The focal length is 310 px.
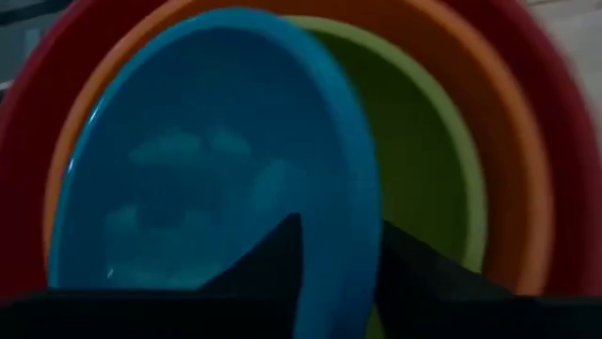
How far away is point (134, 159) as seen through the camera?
0.150 m

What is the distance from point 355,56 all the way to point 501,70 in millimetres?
63

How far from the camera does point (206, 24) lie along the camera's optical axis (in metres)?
0.113

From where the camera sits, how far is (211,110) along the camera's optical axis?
0.136 metres

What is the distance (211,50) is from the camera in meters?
0.118

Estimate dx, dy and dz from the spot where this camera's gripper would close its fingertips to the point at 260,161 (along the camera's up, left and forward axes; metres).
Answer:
(0.023, 0.029, 0.024)

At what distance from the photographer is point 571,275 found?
0.360 feet

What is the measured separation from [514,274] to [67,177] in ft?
0.650

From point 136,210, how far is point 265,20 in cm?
11.2

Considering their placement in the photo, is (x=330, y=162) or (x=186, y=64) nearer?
(x=330, y=162)

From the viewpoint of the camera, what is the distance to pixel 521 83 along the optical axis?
127 millimetres

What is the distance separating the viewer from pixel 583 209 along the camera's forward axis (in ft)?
0.366

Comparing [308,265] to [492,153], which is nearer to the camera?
[308,265]

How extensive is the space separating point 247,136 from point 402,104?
0.076m

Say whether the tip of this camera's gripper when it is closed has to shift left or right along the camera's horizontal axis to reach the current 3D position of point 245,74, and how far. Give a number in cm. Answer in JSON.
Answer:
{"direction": "left", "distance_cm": 3.3}

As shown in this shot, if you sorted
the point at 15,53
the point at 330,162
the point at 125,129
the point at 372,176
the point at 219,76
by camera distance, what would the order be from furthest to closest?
the point at 15,53, the point at 125,129, the point at 219,76, the point at 330,162, the point at 372,176

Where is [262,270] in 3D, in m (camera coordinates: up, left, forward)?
(-0.021, 0.008, 0.064)

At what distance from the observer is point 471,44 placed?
13.0 centimetres

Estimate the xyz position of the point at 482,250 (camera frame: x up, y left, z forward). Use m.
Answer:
(-0.031, -0.069, 0.116)

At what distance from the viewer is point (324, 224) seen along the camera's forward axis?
4.11 inches

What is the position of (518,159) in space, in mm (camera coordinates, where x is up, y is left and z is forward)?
(4, -85, 118)

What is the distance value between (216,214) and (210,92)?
5.6cm

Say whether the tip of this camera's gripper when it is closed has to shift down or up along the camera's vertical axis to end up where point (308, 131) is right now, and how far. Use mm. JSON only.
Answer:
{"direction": "up", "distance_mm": 33}

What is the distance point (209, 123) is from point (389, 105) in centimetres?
8.9

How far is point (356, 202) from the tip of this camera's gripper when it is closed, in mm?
39

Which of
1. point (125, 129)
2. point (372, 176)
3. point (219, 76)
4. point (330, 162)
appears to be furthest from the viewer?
point (125, 129)
